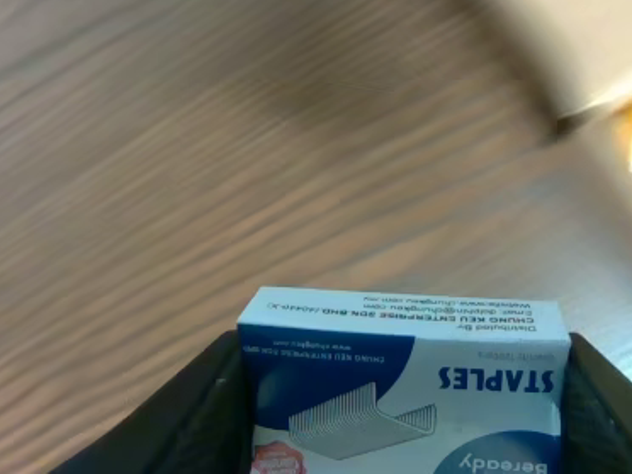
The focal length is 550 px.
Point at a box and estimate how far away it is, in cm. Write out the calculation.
Location: (406, 383)
Edge pixels: (248, 380), (563, 380)
Size in the image = 563 - 248 = 315 px
Real size ~ 4.8 cm
Depth = focal length * real size / size in the image = 550 * 4.8 / 315 = 8.4 cm
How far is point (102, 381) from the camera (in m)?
0.291
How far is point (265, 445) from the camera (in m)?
0.087
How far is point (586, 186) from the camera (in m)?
0.258
